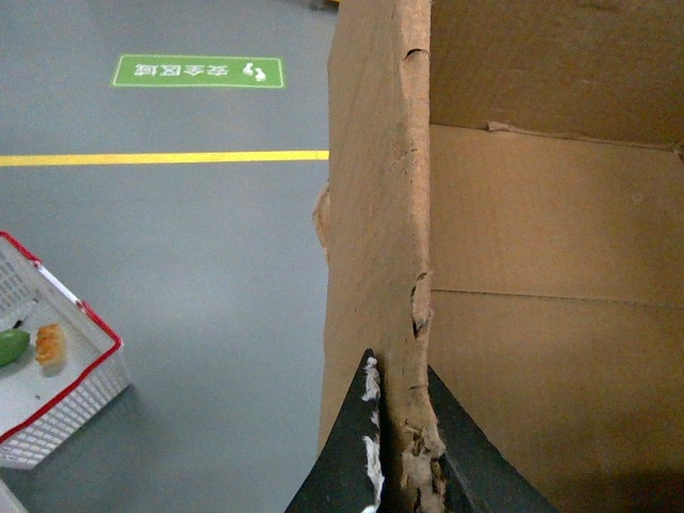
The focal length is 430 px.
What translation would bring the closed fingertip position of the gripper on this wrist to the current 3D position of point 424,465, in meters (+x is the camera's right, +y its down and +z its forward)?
(0.003, 0.009, -0.033)

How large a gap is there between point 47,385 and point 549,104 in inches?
46.33

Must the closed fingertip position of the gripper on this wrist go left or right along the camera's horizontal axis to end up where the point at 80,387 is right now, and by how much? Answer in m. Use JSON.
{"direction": "left", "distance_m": 0.552}

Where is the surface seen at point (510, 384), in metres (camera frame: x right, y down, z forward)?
(0.099, 0.073, 0.267)

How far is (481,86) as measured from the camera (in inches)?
12.17

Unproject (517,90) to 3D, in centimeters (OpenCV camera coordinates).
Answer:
(12.1, -12.9, 31.2)

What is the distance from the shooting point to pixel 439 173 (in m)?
0.325

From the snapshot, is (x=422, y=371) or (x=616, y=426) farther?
(x=616, y=426)

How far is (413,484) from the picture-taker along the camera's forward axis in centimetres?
6.8

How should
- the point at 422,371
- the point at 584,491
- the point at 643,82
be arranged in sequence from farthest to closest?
the point at 643,82
the point at 584,491
the point at 422,371

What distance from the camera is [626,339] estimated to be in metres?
0.296

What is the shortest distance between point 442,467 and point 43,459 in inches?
48.30

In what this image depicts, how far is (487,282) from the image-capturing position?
295 millimetres

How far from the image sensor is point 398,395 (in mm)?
77

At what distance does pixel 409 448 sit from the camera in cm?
7.0

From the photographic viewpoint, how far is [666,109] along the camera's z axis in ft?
1.070

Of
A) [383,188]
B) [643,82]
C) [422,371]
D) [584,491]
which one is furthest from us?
[643,82]

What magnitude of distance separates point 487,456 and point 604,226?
32.4cm

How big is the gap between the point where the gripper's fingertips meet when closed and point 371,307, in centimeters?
1.4

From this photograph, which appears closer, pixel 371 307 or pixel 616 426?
pixel 371 307

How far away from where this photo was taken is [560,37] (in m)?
0.270

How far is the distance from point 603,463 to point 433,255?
0.534 ft

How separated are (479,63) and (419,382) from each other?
0.917 ft

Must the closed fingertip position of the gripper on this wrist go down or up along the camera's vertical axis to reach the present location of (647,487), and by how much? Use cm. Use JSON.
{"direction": "down", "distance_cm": 10.9}

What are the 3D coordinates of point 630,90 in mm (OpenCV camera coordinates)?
(202, -128, 310)

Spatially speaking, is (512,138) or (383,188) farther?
(512,138)

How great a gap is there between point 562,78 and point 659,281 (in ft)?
0.547
